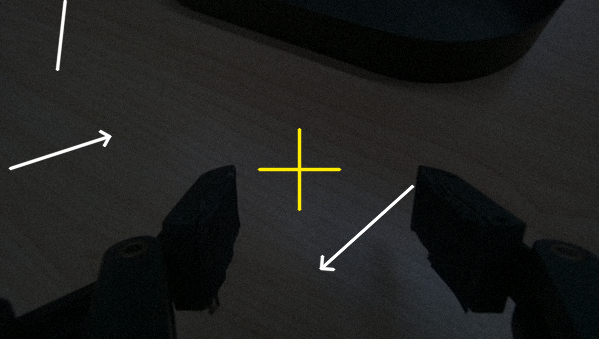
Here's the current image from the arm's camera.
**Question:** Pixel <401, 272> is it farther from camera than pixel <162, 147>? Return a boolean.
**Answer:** False

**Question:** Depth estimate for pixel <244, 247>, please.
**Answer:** About 5.6 inches.

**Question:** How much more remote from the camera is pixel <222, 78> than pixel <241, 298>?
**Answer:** About 2.4 inches.

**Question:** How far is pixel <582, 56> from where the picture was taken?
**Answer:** About 7.0 inches.

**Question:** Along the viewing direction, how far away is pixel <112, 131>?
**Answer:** About 7.1 inches.

